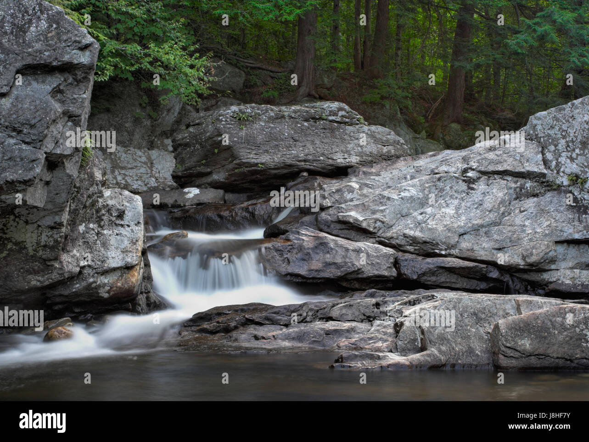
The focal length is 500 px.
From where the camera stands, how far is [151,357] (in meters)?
7.38

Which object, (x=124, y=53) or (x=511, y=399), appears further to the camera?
(x=124, y=53)

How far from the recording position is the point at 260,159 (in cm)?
1432

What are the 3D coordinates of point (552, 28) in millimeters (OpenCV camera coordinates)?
(8247, -6129, 15918)

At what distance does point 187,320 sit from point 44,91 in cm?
462

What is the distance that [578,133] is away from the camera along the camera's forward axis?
36.8 ft

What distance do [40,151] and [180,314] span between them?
14.4 ft

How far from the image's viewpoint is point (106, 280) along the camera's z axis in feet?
29.5

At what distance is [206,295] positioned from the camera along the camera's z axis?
35.2 feet

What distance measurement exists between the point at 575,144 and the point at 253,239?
7637 millimetres

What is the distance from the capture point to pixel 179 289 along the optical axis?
10822 millimetres

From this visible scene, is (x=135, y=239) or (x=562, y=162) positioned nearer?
(x=135, y=239)

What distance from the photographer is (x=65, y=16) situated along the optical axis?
7017 millimetres

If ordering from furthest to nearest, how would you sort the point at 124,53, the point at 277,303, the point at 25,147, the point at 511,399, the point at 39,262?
the point at 124,53
the point at 277,303
the point at 39,262
the point at 25,147
the point at 511,399

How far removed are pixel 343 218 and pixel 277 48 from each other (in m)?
18.0

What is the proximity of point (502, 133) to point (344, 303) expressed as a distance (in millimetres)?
6684

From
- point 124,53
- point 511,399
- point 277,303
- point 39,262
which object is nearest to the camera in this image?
point 511,399

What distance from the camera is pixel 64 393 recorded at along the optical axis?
5423mm

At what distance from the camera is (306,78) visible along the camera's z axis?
20.7m

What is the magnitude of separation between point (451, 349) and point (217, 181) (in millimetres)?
9749

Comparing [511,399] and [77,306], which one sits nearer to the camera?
[511,399]

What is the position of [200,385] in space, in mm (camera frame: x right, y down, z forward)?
(-1080, 1885, 5731)

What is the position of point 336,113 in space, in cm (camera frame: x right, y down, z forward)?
(131, -338, 1566)
